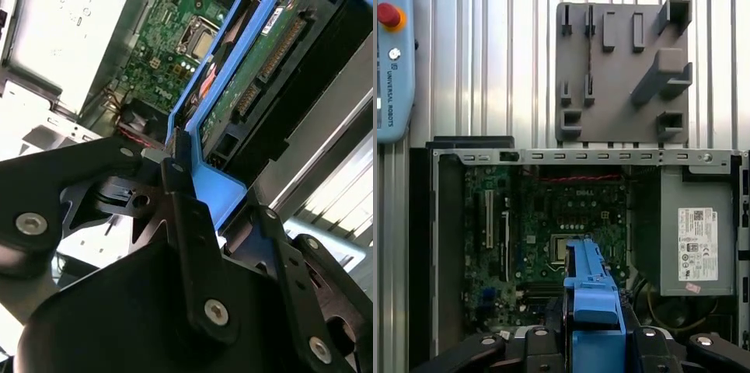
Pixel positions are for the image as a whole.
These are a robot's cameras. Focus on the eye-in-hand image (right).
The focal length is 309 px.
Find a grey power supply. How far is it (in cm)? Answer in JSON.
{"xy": [695, 233], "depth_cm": 32.6}
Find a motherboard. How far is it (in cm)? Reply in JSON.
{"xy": [548, 224], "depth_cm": 46.2}
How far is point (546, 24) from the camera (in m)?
0.48
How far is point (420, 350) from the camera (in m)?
0.30
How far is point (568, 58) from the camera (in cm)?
47.4
